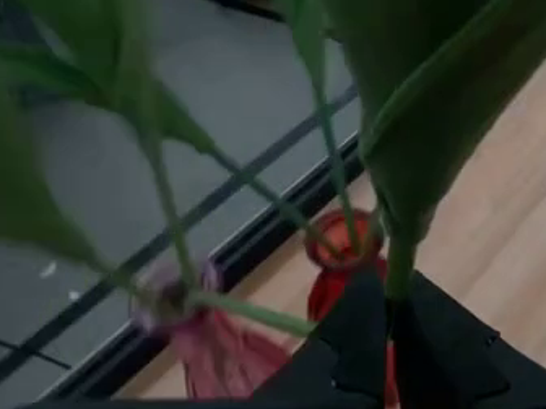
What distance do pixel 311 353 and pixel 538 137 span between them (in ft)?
1.267

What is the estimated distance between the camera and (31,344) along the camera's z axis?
1.568 meters

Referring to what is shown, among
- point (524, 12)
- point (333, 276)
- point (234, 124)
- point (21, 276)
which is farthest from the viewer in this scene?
point (234, 124)

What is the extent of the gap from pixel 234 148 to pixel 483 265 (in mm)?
1617

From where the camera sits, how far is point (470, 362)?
0.064m

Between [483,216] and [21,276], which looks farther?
[21,276]

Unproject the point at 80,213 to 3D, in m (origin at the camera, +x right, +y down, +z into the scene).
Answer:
(-0.649, 0.031, 1.913)

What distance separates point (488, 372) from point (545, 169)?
355mm

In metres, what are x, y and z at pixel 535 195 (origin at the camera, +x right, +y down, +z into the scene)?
(0.187, -0.006, 0.352)

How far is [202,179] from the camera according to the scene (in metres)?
1.854

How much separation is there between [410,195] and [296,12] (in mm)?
140

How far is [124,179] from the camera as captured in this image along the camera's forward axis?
1.978 m

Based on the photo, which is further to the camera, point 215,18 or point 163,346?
point 215,18

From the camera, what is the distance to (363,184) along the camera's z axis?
0.415 metres

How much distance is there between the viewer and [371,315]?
0.080 meters

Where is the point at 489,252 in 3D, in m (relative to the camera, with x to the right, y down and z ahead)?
(0.144, 0.032, 0.333)

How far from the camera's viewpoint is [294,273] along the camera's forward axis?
0.373 metres

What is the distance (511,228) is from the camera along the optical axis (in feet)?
1.117

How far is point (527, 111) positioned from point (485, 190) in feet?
0.322

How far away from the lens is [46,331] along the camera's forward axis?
1581 mm

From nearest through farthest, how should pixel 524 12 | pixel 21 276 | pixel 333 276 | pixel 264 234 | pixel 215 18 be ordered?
pixel 524 12 < pixel 333 276 < pixel 264 234 < pixel 21 276 < pixel 215 18

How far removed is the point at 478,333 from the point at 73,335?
63.78 inches

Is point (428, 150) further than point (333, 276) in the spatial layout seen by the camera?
No
